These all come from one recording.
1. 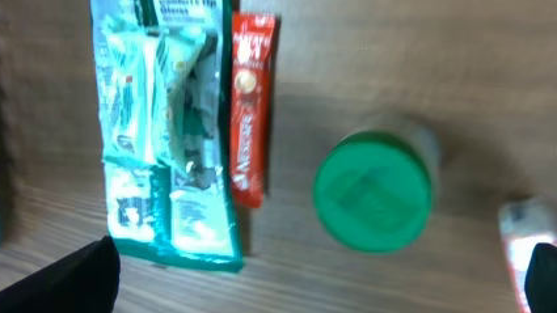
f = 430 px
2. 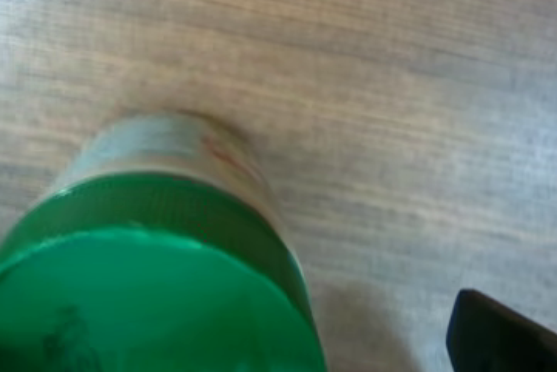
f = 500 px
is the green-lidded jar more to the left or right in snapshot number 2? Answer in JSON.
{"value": "left"}
